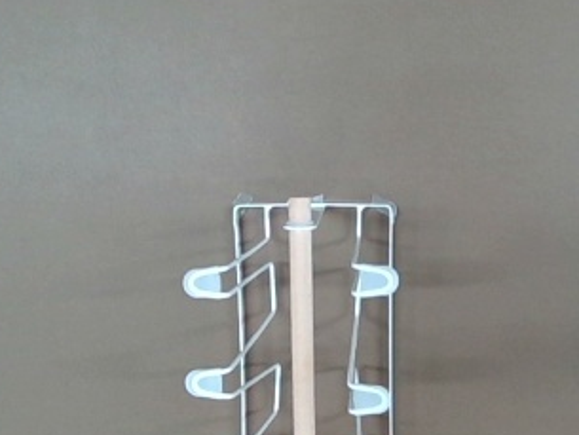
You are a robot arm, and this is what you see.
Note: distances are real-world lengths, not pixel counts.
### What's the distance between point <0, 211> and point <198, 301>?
~18.1 cm

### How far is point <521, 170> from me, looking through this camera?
~60.7 cm

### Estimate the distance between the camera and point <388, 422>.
~63.2 cm

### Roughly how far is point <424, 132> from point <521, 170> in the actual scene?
~8.8 cm

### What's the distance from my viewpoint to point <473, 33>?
~60.3 cm

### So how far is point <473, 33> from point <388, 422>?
~33.8 cm

